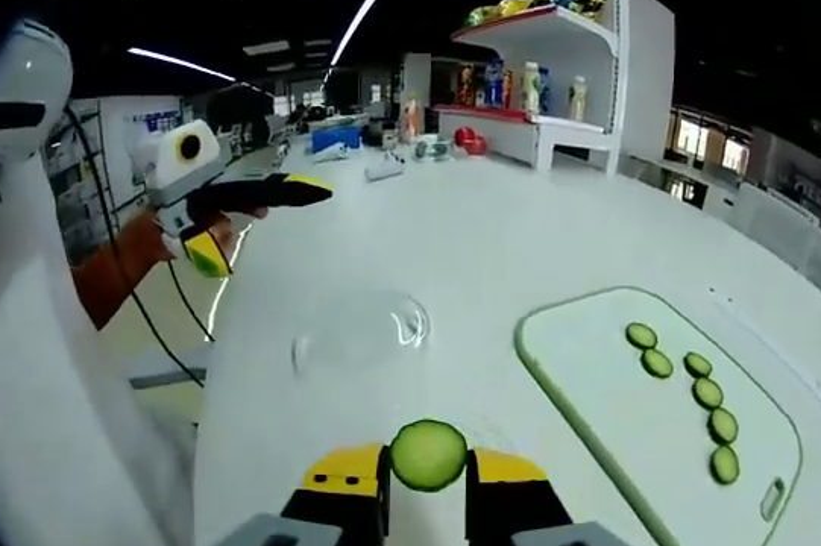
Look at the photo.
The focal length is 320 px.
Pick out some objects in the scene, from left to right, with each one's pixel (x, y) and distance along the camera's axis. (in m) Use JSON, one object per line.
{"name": "blue box", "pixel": [320, 140], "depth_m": 1.117}
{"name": "red apple", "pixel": [477, 146], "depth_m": 0.943}
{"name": "white plastic bottle", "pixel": [531, 72], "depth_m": 0.768}
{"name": "white plastic bottle", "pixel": [578, 88], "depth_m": 0.848}

